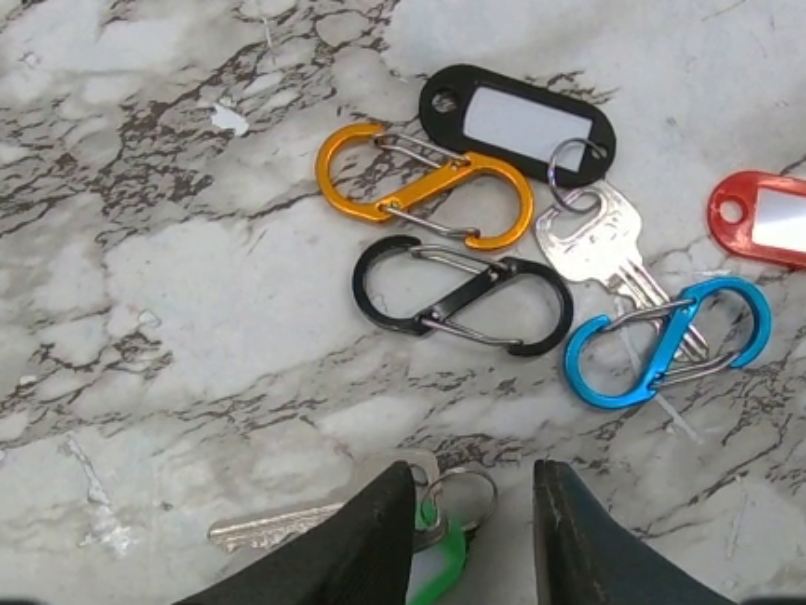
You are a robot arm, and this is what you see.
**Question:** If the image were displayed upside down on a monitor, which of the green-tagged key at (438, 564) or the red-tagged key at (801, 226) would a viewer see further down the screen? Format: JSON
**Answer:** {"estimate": "the red-tagged key"}

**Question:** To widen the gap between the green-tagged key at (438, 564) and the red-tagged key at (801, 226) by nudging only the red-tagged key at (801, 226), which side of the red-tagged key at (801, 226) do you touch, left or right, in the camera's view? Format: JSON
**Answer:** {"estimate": "left"}

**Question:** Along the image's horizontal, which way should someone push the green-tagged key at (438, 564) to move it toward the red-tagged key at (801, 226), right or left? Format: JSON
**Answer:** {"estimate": "right"}

